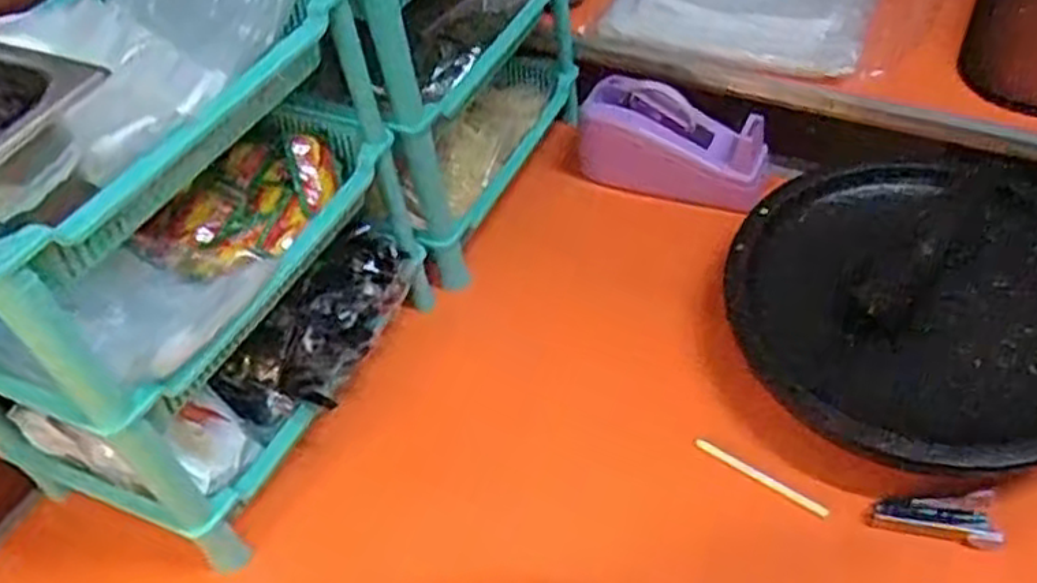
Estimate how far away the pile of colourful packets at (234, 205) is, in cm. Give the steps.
Edge pixels: (168, 269), (321, 135)
Physical span ≈ 15.6 cm
Span in the image = sqrt((321 - 168)^2 + (269 - 135)^2) = 203 px
Focal length ≈ 870 px
Distance = focal length * physical span / span in the image = 870 * 15.6 / 203 = 66.9 cm
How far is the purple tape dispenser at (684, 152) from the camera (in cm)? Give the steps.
Edge pixels: (578, 123), (769, 160)
Physical span ≈ 20.2 cm
Span in the image = sqrt((769 - 578)^2 + (160 - 123)^2) = 195 px
Distance = focal length * physical span / span in the image = 870 * 20.2 / 195 = 90.1 cm
